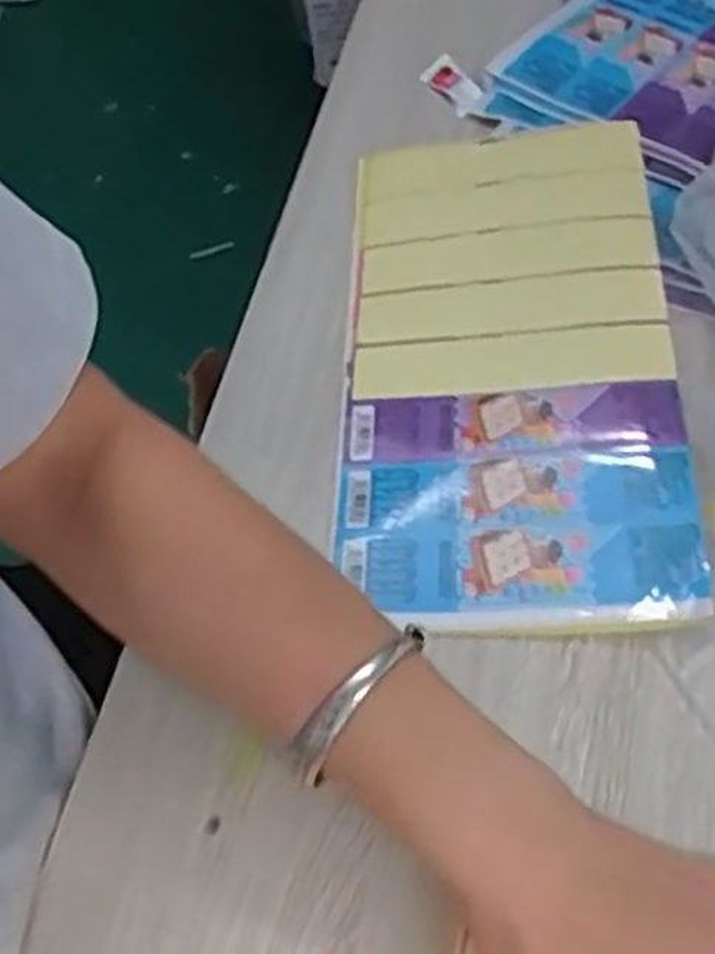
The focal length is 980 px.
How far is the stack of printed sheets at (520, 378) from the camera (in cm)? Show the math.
Endpoints: (526, 131), (526, 634)
Real size ≈ 26.9 cm
Size in pixels = 634 − 131 = 503 px
Depth = focal length × real size ÷ size in pixels = 980 × 26.9 ÷ 503 = 52.4 cm
